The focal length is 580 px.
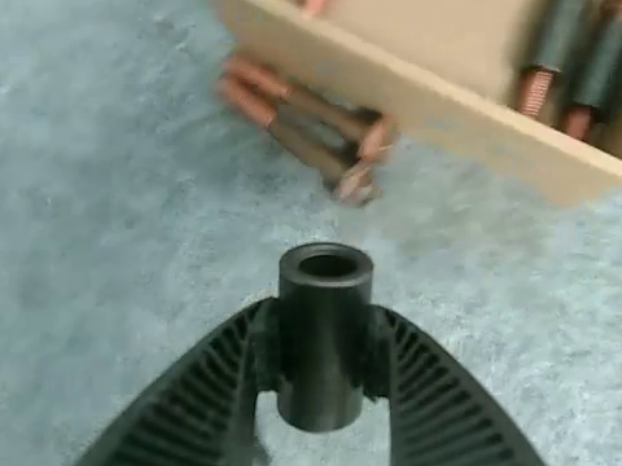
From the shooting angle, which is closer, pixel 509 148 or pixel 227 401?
pixel 227 401

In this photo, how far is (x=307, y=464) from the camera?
0.217 meters

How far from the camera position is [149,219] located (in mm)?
234

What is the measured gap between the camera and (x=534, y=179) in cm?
21.1

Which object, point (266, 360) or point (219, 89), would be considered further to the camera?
point (219, 89)

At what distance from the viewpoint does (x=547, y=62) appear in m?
0.211

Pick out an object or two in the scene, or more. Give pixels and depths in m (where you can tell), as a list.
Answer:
- upright black sleeve (324,272)
- bolts (293,136): 0.225 m

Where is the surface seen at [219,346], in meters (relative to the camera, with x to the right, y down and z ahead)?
(-0.016, 0.020, 0.107)

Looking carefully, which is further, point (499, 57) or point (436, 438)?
point (499, 57)

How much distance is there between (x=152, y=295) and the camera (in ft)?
0.753

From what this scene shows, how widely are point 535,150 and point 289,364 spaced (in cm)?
11.9

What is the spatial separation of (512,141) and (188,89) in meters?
0.130

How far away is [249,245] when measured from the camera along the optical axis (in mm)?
229

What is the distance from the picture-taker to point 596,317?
0.215 m

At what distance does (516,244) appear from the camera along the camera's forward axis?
22.1cm

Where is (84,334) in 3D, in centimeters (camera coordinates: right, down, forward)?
(-8.4, 3.8, 22.9)

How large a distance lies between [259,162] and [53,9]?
107 millimetres

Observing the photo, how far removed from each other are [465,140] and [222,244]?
10.1 centimetres
